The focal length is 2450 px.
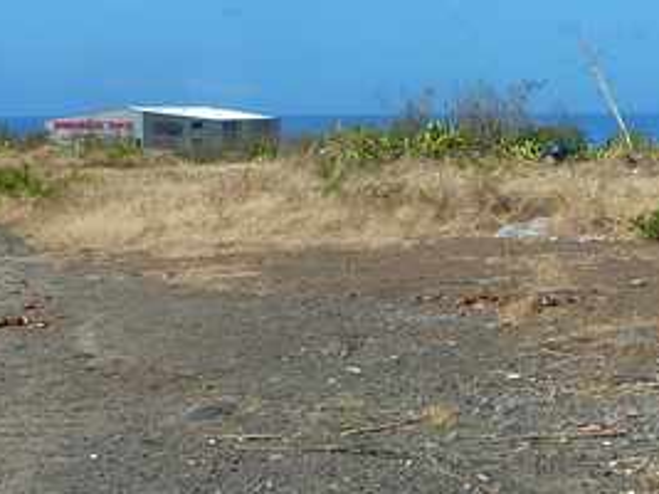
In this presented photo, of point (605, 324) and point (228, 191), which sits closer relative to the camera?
point (605, 324)

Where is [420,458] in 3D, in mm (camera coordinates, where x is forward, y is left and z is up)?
(7185, -268, -619)

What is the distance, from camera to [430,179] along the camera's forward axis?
80.4 ft

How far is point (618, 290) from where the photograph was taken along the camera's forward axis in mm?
13525

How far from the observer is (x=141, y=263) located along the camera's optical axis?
17.7 m

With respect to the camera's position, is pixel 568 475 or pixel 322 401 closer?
pixel 568 475

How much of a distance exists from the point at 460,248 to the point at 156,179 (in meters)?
16.7

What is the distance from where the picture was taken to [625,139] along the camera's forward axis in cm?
3341

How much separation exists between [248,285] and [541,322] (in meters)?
3.61

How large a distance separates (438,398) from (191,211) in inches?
511

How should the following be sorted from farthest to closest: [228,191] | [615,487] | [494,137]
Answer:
[494,137]
[228,191]
[615,487]

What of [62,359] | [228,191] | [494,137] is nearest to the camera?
[62,359]

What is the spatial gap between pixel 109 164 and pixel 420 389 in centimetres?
3957

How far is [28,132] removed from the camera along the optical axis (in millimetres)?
69443

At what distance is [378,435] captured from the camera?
302 inches

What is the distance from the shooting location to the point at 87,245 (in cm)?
2016

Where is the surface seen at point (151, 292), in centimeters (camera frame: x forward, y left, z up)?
(1469, 105, -27)

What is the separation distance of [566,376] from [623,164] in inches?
840

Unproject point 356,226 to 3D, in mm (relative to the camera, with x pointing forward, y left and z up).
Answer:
(20436, -228, 175)

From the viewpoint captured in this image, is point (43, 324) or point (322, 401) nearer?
point (322, 401)

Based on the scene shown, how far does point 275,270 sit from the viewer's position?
639 inches

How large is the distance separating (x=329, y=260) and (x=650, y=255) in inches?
89.0

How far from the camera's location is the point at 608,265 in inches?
616
